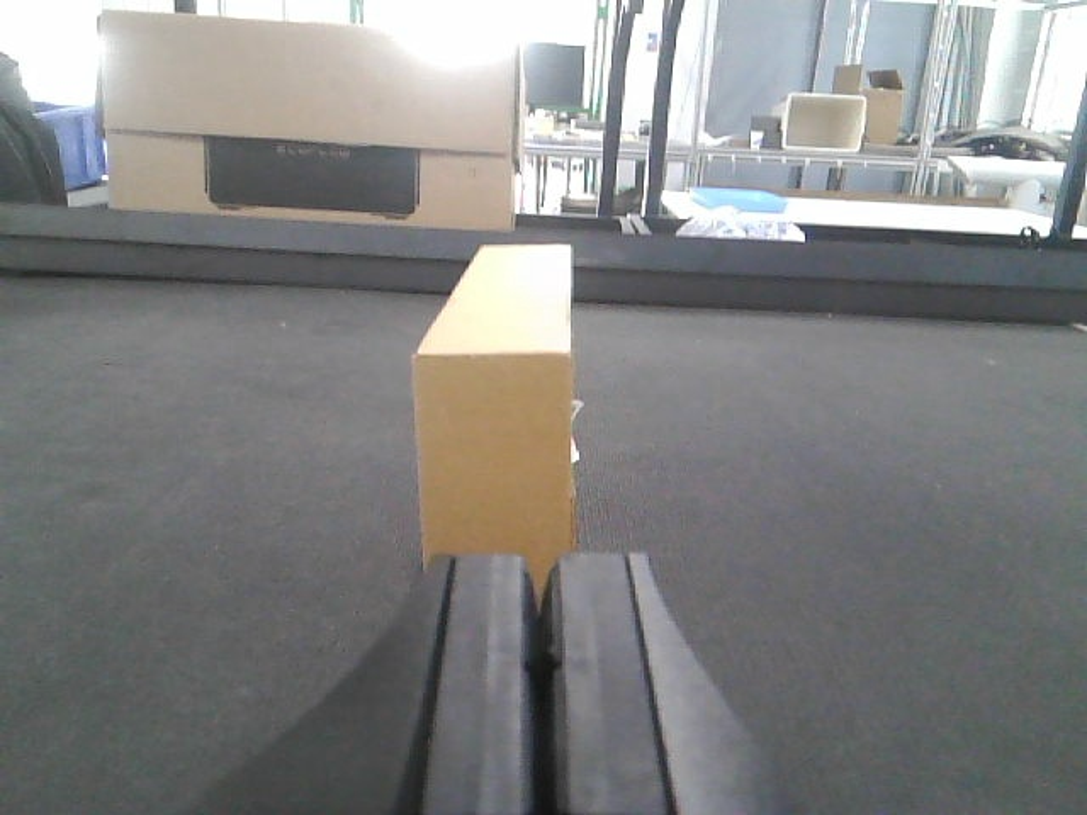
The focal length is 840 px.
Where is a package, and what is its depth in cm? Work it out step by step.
Position in the image: (496, 408)
Edge pixels: (415, 418), (574, 418)
Apparent span = 574 - 415 = 159 px
Real span ~ 6.0 cm
Distance = focal length * real span / apparent span = 840 * 6.0 / 159 = 31.7 cm
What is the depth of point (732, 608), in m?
0.408
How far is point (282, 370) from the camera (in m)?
0.716
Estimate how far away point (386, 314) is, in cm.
90.2
